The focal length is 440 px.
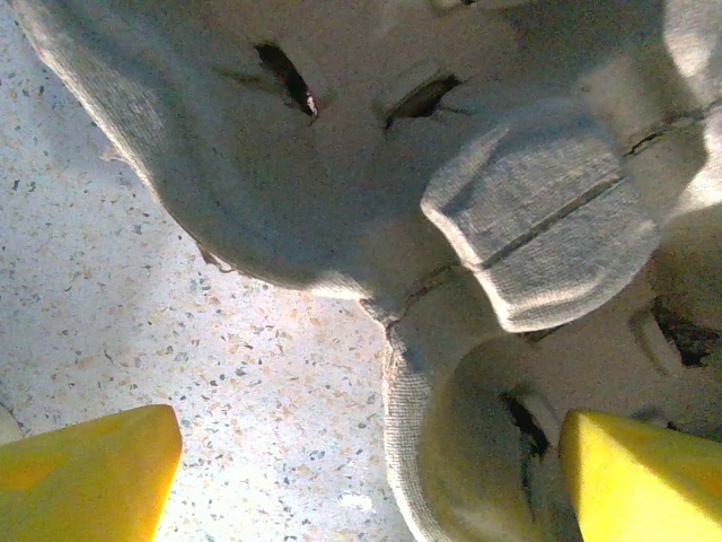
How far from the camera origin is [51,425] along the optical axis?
7.26 inches

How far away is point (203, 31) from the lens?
87 millimetres

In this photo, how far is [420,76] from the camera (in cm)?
10.8

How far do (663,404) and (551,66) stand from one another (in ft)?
0.32

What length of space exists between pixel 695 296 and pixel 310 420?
0.446ft

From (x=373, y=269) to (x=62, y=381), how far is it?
0.17 m

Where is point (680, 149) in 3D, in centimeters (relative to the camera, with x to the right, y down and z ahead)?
(5.6, -2.1, 7.6)

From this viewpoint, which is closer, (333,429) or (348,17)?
(348,17)

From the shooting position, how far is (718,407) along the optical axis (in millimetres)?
118

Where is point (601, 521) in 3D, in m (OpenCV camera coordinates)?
(0.043, 0.045, 0.078)

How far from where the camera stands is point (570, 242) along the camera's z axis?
0.07m

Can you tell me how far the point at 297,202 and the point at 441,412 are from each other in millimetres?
51

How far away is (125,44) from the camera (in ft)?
0.24

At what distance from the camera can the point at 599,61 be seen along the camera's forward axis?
80 millimetres

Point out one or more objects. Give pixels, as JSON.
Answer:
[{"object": "grey moulded-pulp cup carrier", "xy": [340, 169]}]

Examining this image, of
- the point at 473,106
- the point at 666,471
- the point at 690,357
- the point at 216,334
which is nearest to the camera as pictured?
the point at 666,471

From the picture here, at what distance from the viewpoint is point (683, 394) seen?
11.9cm

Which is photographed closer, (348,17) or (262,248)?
(262,248)
